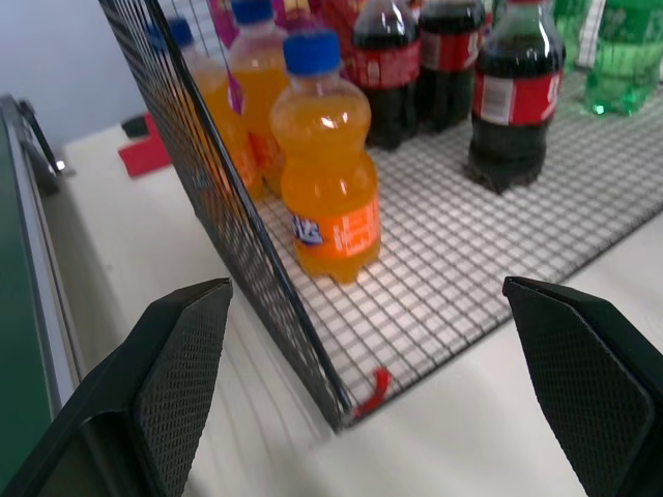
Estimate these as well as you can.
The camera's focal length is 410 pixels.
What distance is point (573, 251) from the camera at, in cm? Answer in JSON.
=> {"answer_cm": 27.7}
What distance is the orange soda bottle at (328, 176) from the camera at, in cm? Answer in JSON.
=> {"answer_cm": 23.2}
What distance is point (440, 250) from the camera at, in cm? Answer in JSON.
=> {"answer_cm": 29.6}
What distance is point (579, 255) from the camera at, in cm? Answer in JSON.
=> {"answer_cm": 27.3}
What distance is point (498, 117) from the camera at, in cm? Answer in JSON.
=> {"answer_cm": 29.1}
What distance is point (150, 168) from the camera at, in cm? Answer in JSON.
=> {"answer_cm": 44.5}
